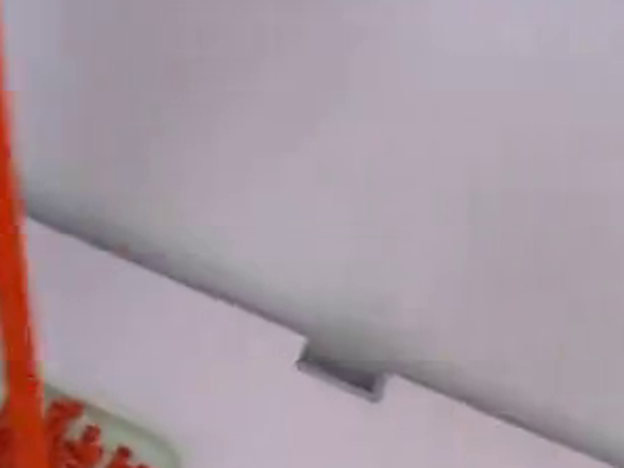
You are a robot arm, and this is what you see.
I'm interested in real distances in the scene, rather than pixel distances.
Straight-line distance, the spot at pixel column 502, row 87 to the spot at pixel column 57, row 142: 13 inches.
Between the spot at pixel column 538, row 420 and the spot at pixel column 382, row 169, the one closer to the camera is the spot at pixel column 382, row 169.
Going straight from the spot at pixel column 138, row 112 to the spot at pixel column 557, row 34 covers 11 inches.
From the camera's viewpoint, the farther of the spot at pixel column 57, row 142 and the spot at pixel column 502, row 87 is the spot at pixel column 57, row 142.
